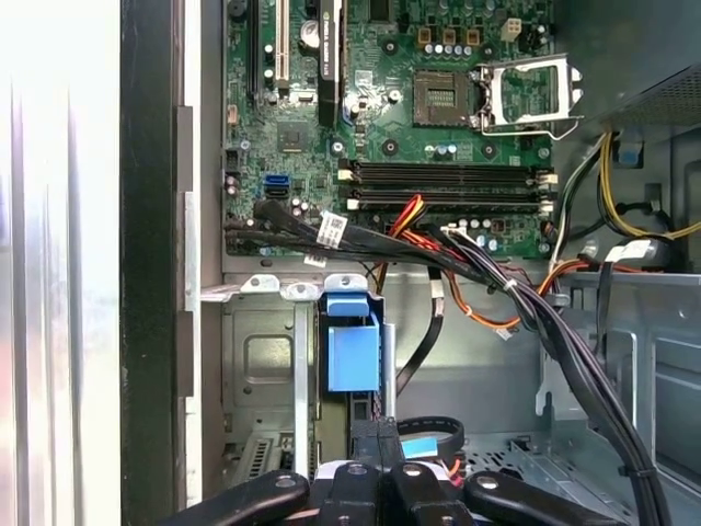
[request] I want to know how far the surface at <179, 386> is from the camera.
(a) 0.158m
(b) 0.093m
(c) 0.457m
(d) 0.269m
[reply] (a)
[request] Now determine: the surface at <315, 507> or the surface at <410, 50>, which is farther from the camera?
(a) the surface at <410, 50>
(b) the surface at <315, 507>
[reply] (a)
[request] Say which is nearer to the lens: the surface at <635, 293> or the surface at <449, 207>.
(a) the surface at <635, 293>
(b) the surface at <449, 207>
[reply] (a)
